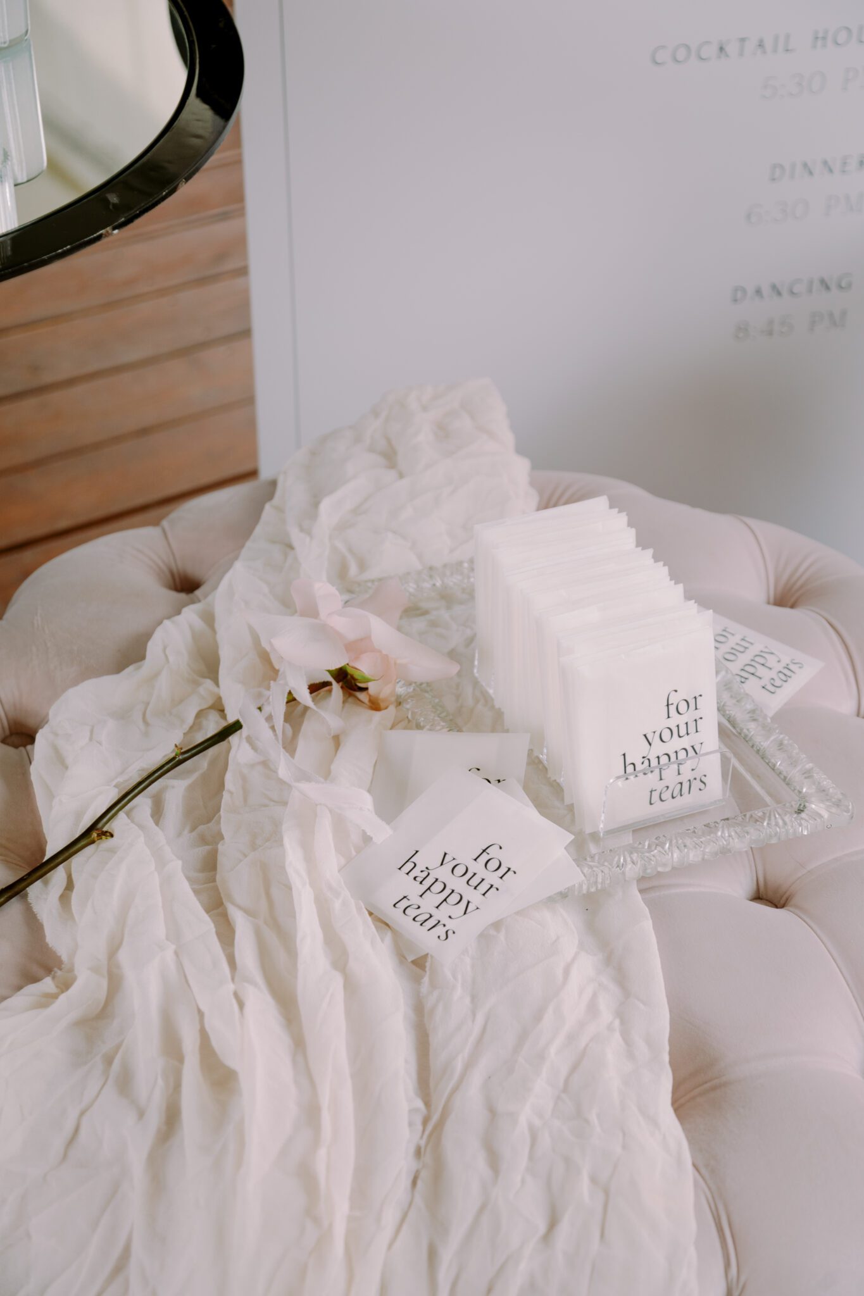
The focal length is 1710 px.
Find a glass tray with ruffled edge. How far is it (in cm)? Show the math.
Pixel: (635, 853)
Edges: (351, 592), (841, 826)
Size in the image = sqrt((841 - 351)^2 + (826 - 592)^2) = 543 px
Physical size: about 26.4 cm
Depth = focal length * physical size / size in the image = 1710 * 26.4 / 543 = 83.1 cm
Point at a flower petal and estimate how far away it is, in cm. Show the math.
Pixel: (402, 648)
Edges: (342, 610), (449, 677)
Size in the image = sqrt((449 - 342)^2 + (677 - 610)^2) = 126 px
Physical size: about 6.2 cm
Depth = focal length * physical size / size in the image = 1710 * 6.2 / 126 = 84.1 cm
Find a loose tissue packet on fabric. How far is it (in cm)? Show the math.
Pixel: (454, 863)
Edges: (368, 907), (539, 814)
Size in the image = sqrt((539 - 368)^2 + (907 - 814)^2) = 195 px
Physical size: about 8.9 cm
Depth = focal length * physical size / size in the image = 1710 * 8.9 / 195 = 78.0 cm
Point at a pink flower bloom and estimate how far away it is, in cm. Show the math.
Pixel: (355, 639)
Edges: (259, 618), (456, 670)
Size in the image = sqrt((456 - 259)^2 + (670 - 618)^2) = 204 px
Physical size: about 10.0 cm
Depth = focal length * physical size / size in the image = 1710 * 10.0 / 204 = 83.8 cm
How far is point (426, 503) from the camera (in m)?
1.01
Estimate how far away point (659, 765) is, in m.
0.81
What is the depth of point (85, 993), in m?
0.75
